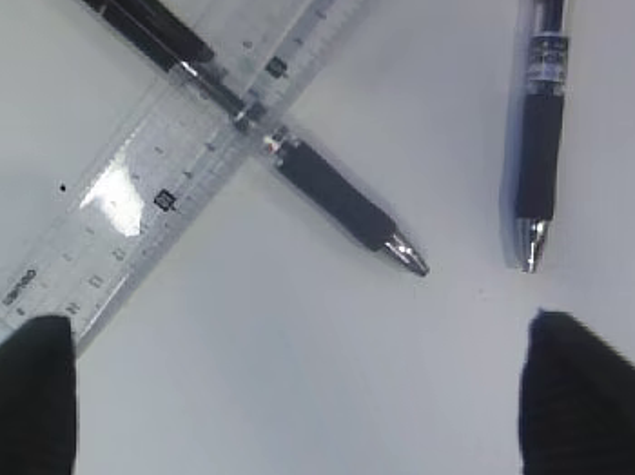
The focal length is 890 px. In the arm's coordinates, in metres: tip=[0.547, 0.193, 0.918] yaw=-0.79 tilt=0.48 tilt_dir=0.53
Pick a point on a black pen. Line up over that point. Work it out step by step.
Black pen: at (247, 107)
Spot straight below the gripper: (230, 296)
Offset right in the image ≈ 0.003 m
Offset up in the image ≈ 0.054 m
Image right, in the arm's axes = (cos(yaw), sin(yaw)) = (cos(-0.79), sin(-0.79)) = (0.704, -0.710)
Image up, in the arm's axes = (-sin(yaw), cos(yaw)) = (0.710, 0.704)
Move = offset right × image right + offset up × image up = 0.003 × (0.704, -0.710) + 0.054 × (0.710, 0.704) = (0.040, 0.036) m
Goal = tip + move = (0.547, 0.193) + (0.040, 0.036) = (0.587, 0.229) m
Length of the move = √(0.040² + 0.036²) = 0.054 m
Already lined up (within 0.02 m)? 0.054 ≥ 0.02, so no
